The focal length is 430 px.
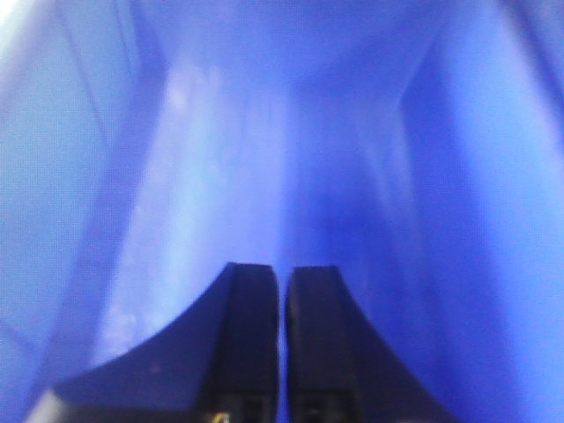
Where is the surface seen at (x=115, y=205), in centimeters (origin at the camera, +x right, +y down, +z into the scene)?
(-14.5, 1.2, 40.5)

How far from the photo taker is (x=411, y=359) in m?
0.360

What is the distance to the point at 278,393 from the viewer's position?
0.247 ft

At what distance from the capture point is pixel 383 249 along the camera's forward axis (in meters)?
0.418

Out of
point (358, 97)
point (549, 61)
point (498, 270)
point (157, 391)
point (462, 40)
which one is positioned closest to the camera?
point (157, 391)

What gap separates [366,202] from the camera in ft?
1.470

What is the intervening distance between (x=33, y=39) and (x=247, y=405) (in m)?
0.286

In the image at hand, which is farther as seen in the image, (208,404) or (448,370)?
(448,370)

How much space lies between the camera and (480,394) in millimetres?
304

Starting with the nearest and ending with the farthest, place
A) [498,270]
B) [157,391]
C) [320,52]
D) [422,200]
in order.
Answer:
[157,391] < [498,270] < [422,200] < [320,52]

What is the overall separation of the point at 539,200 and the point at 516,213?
0.074 feet

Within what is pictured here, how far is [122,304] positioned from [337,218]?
0.700ft

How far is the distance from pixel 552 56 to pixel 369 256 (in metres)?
0.220

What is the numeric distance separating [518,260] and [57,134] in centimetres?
32.5

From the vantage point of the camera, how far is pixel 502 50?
1.106ft

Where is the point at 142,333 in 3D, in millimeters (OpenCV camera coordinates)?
(-101, 111, 342)

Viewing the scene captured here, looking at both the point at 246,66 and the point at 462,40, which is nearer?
the point at 462,40

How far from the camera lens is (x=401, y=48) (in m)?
0.468

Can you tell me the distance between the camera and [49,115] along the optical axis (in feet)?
0.990

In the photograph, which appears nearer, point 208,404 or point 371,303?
point 208,404

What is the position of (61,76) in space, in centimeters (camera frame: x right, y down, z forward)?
(-15.0, -8.3, 31.4)

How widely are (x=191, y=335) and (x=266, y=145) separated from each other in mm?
403

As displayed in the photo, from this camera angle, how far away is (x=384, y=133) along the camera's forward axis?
0.509 metres
